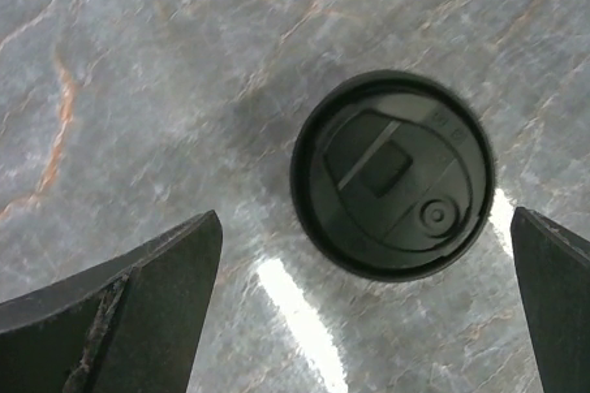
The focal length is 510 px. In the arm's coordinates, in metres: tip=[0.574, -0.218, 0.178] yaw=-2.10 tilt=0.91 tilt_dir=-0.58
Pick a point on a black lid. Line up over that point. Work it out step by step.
Black lid: pixel (393, 160)
Where the gripper would land: (359, 210)
Error right in the picture ≈ 0.014 m
Error up in the picture ≈ 0.020 m
Picture right, in the arm's axes = (cos(yaw), sin(yaw)) = (cos(-2.10), sin(-2.10)) = (-0.505, -0.863)
Picture up, in the arm's axes = (-sin(yaw), cos(yaw)) = (0.863, -0.505)
Move = error right × picture right + error up × picture up = 0.014 × (-0.505, -0.863) + 0.020 × (0.863, -0.505) = (0.010, -0.022) m
Target = tip + move = (0.574, -0.218) + (0.010, -0.022) = (0.584, -0.240) m
Length of the move = √(0.010² + (-0.022)²) = 0.024 m
Lined up to begin with (within 0.02 m)? 0.024 ≥ 0.02, so no
